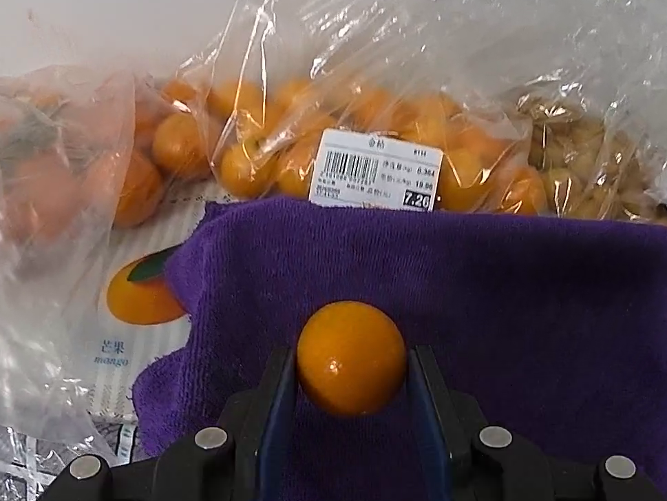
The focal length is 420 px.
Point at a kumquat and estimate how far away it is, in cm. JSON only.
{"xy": [350, 355], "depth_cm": 10.7}
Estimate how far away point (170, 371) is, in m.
0.126
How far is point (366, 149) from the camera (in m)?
0.191
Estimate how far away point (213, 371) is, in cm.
11.9
